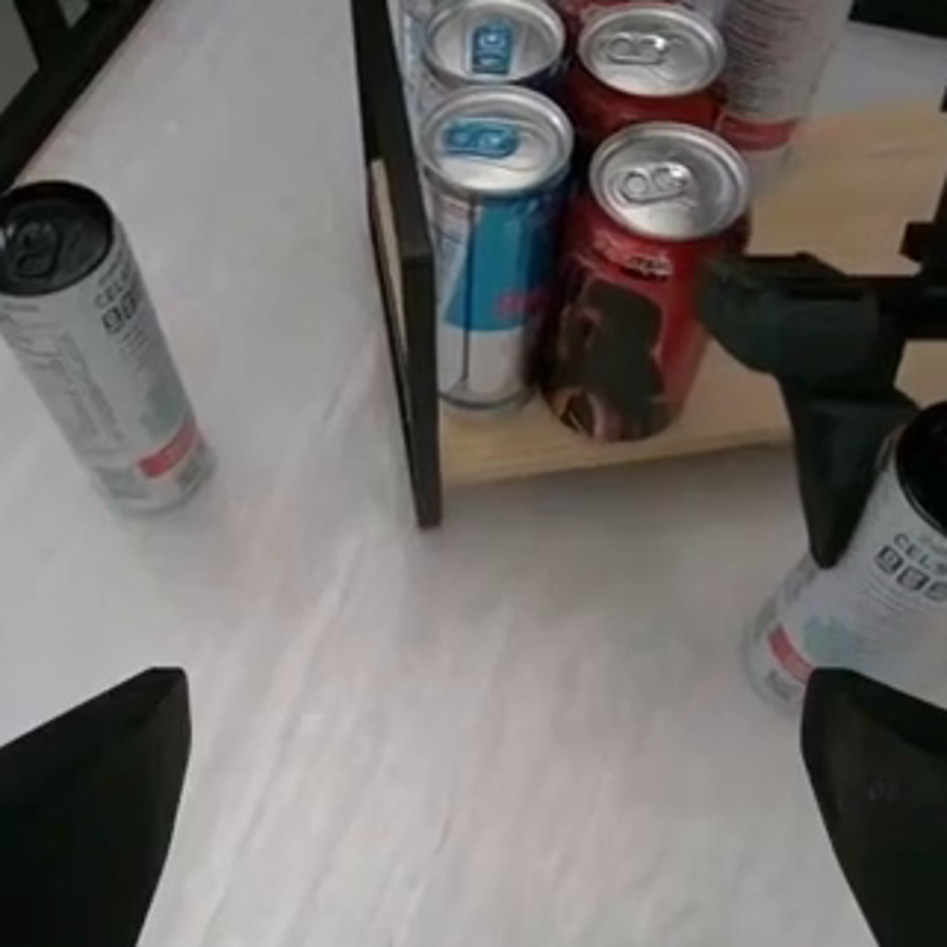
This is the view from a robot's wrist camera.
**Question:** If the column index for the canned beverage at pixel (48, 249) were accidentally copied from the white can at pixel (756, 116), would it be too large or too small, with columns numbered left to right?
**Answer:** too large

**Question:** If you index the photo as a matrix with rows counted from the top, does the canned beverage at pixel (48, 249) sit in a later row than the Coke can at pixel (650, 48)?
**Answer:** yes

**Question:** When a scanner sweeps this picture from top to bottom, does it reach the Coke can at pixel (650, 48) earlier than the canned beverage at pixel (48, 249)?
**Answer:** yes

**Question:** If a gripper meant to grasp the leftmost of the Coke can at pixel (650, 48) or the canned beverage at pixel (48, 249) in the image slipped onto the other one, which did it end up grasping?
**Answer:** the Coke can

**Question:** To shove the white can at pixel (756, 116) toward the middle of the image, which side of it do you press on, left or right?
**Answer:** right

